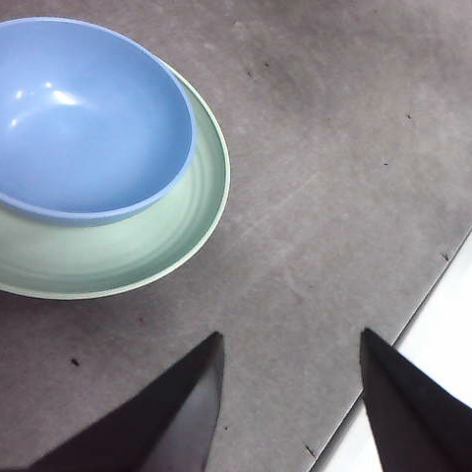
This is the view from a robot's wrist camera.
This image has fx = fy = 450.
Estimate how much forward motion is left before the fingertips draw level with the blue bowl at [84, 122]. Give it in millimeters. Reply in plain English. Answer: The along-axis distance from the fingertips to the blue bowl at [84, 122] works out to 211 millimeters.
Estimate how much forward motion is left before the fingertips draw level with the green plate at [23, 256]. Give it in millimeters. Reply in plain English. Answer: The along-axis distance from the fingertips to the green plate at [23, 256] works out to 132 millimeters.
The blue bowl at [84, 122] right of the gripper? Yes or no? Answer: No
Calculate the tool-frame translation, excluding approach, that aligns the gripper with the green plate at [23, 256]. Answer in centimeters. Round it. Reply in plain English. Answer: Aligning the claw with the green plate at [23, 256] in the gripper's frame takes 16 centimeters to the left and 3 centimeters down.
